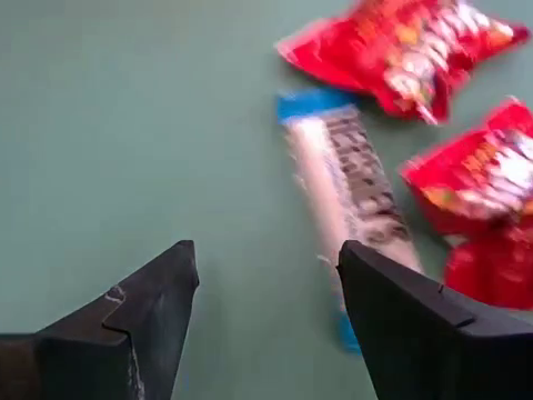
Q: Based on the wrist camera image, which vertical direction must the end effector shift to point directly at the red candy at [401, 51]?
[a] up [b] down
a
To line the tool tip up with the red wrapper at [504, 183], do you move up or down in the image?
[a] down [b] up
b
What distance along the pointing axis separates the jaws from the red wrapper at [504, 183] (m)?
0.009 metres
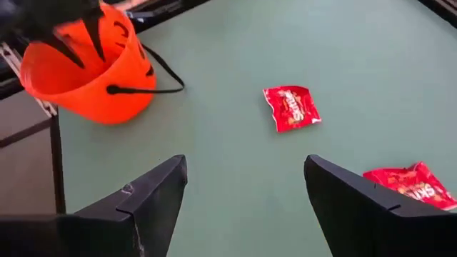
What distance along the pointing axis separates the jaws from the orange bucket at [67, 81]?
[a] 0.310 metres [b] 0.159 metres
a
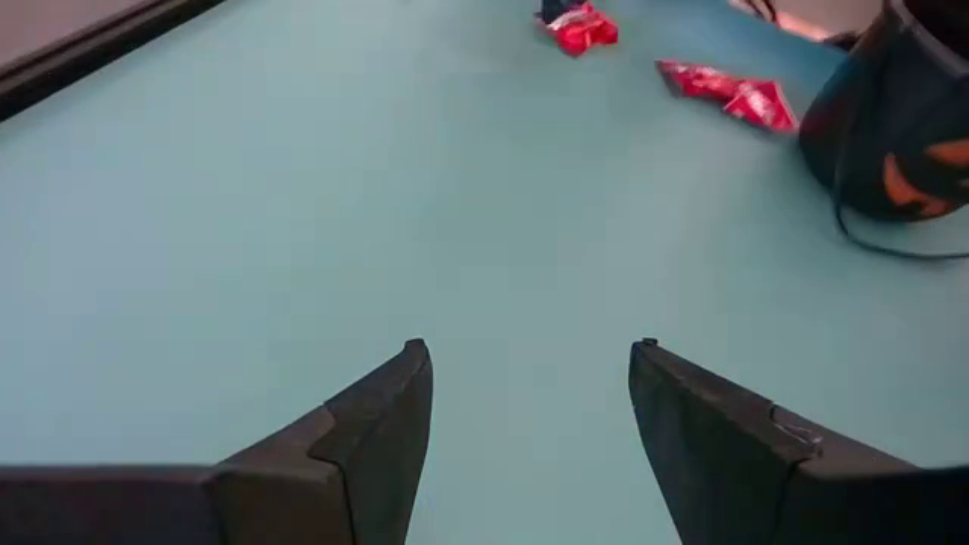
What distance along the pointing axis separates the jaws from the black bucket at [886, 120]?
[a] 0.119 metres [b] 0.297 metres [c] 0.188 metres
b
